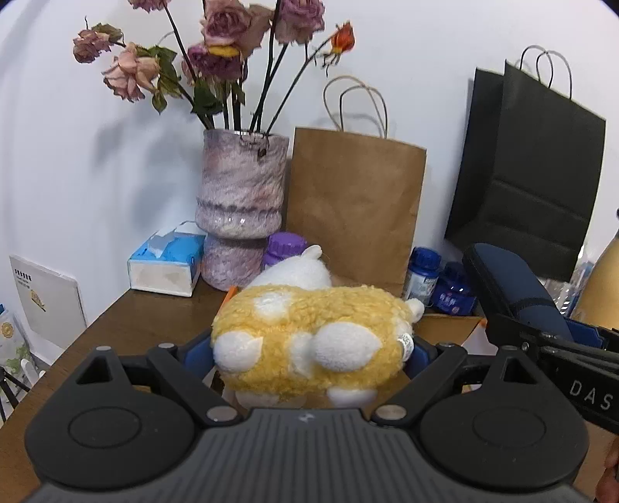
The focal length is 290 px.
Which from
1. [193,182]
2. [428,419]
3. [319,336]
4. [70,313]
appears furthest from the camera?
[70,313]

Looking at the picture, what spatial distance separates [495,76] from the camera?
0.319 meters

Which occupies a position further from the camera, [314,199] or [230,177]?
[314,199]

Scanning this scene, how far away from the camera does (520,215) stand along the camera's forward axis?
0.350 metres

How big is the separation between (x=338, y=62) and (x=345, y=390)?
0.470 meters

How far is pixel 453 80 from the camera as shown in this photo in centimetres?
38.0

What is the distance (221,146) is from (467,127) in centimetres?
39.5

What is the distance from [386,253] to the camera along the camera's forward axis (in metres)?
0.424

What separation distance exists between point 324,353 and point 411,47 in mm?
501

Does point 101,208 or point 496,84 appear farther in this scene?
point 101,208

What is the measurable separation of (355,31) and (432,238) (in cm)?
39.1

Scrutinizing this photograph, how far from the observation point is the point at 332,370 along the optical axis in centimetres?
9.5

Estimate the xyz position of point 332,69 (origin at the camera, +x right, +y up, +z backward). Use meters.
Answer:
(0.040, 0.305, -0.395)

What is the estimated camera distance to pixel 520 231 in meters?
0.357

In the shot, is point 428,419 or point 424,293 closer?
point 428,419

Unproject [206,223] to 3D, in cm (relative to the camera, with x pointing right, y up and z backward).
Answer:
(-13.8, 4.7, -37.7)

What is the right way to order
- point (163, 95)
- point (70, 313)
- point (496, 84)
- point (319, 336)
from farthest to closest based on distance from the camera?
point (70, 313) → point (496, 84) → point (163, 95) → point (319, 336)

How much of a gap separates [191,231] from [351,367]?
0.454m

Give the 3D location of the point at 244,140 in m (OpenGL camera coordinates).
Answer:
(-0.079, 0.146, -0.333)

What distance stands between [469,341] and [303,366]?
330mm

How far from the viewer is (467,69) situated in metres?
0.366

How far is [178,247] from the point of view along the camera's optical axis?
1.344 ft

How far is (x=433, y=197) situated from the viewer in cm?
46.3
